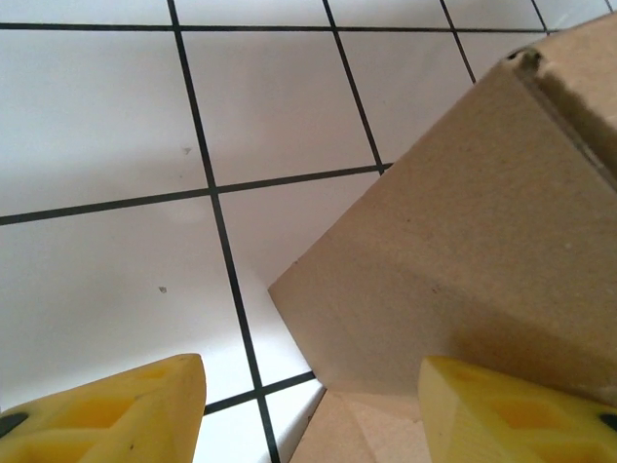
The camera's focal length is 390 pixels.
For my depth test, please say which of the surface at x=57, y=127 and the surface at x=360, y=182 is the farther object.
The surface at x=360, y=182.
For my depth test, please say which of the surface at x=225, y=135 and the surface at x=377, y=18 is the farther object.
The surface at x=377, y=18.
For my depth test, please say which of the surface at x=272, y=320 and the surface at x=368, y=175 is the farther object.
The surface at x=368, y=175.
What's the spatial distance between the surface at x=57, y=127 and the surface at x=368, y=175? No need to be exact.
162 mm.
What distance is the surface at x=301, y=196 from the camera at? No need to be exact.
210 mm.
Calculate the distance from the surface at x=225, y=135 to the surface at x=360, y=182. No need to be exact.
80 mm.
